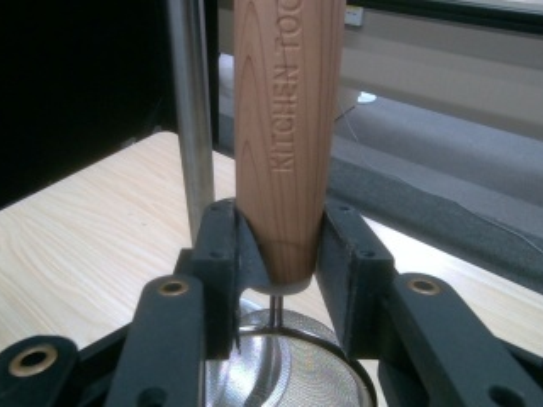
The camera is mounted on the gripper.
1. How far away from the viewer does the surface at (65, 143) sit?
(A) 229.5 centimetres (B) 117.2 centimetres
B
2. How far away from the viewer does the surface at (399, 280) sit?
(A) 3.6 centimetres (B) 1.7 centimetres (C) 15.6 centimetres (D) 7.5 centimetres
D
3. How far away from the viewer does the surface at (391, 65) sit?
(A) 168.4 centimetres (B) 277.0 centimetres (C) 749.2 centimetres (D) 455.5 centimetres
A
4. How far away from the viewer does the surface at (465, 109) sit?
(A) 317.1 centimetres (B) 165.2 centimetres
B
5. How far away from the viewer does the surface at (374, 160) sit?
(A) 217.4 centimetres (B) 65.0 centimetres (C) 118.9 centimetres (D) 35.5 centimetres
A
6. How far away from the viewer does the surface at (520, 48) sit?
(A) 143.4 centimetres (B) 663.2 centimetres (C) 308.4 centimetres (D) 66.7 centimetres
A
